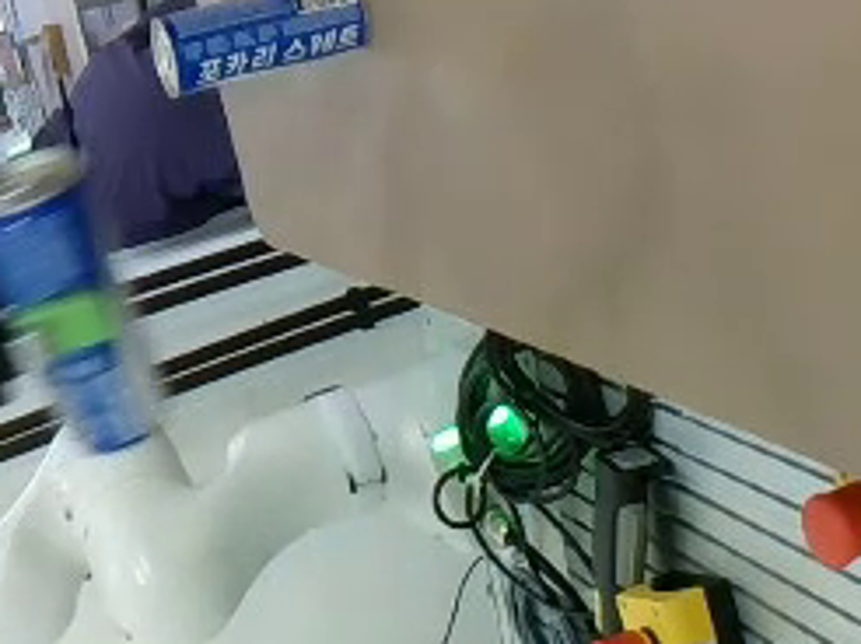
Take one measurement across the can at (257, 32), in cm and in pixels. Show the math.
Physical size ≈ 13.8 cm
Edges: (157, 59), (363, 5)
Size in the image = √((363 - 157)² + (59 - 5)²) = 213 px
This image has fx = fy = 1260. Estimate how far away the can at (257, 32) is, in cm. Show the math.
Depth = focal length × physical size / size in the image = 1260 × 13.8 / 213 = 81.6 cm
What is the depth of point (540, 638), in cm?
120.4
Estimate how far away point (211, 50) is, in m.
0.762
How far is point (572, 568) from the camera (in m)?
1.078
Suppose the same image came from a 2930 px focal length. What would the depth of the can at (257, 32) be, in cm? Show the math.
Depth = focal length × physical size / size in the image = 2930 × 13.8 / 213 = 189.8 cm
